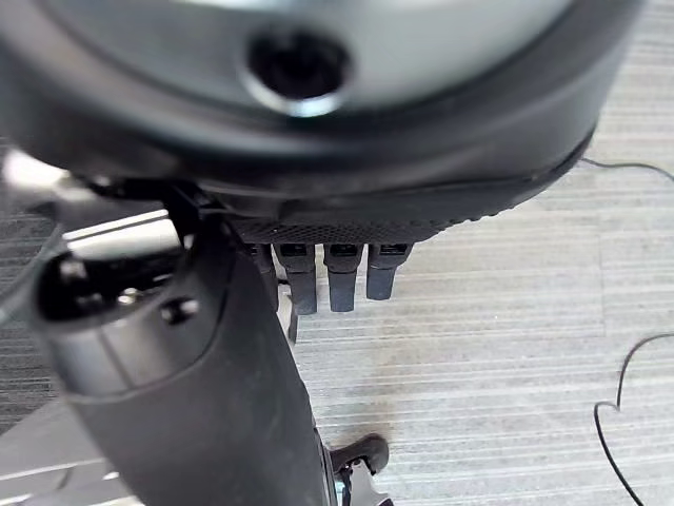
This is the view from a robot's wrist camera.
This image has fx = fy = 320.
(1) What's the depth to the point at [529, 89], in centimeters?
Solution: Somewhere near 5.4 cm.
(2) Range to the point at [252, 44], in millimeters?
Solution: 44 mm or so.
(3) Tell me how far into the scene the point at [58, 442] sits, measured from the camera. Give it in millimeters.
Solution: It's roughly 132 mm from the lens.
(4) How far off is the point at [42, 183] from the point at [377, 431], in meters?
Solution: Approximately 0.736 m.
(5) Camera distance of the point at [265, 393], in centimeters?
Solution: Approximately 6.8 cm.
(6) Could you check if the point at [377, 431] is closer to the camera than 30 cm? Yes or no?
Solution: No
